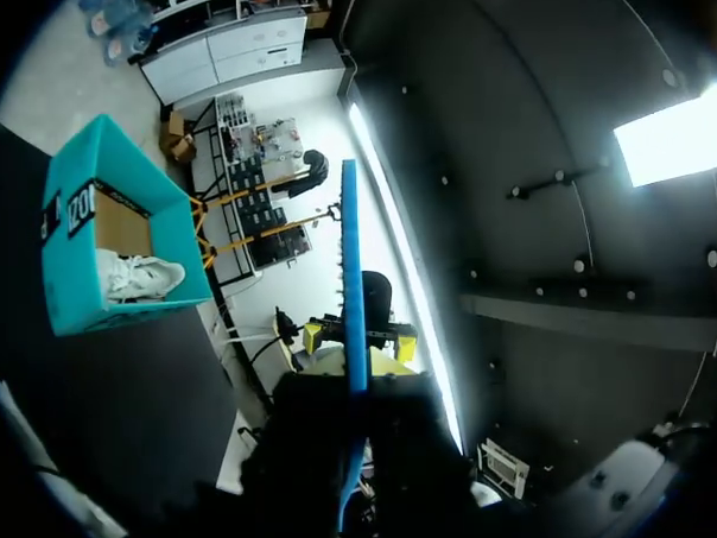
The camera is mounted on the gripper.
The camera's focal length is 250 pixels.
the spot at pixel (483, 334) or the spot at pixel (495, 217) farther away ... The spot at pixel (483, 334)
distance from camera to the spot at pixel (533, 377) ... 2.53 meters
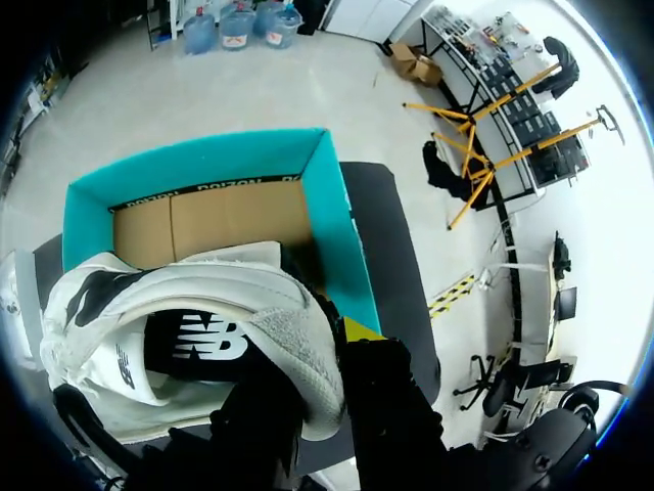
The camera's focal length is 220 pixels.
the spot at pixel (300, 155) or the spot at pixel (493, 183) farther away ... The spot at pixel (493, 183)
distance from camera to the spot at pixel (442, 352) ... 1.42 meters
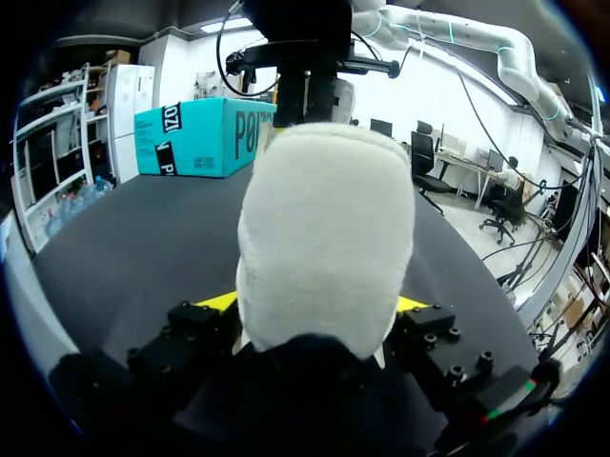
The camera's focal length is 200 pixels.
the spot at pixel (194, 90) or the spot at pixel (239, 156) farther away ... The spot at pixel (194, 90)
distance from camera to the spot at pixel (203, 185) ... 0.32 meters
